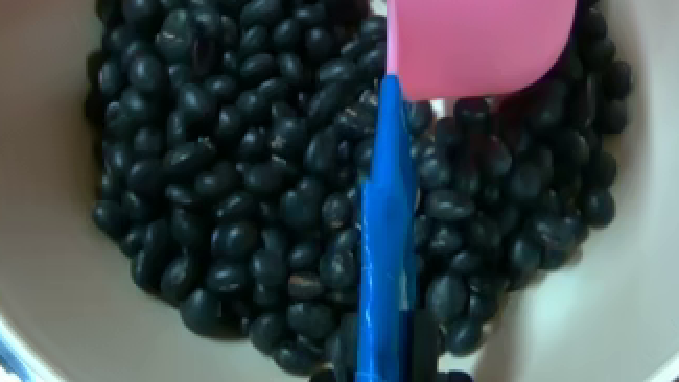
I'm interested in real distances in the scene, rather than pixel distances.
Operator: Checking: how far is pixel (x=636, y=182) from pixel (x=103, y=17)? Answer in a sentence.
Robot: A string stretched from pixel (x=636, y=182) to pixel (x=103, y=17) would measure 13.7 cm.
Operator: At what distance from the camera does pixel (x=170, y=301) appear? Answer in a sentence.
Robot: The distance between the lens and pixel (x=170, y=301) is 15.7 cm.
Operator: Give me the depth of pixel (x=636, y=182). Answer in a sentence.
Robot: Measured from the camera, pixel (x=636, y=182) is 15.7 cm away.
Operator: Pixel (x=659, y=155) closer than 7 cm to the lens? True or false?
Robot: False
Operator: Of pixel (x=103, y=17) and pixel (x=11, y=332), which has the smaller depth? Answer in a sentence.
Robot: Of pixel (x=103, y=17) and pixel (x=11, y=332), the camera is closer to pixel (x=11, y=332).
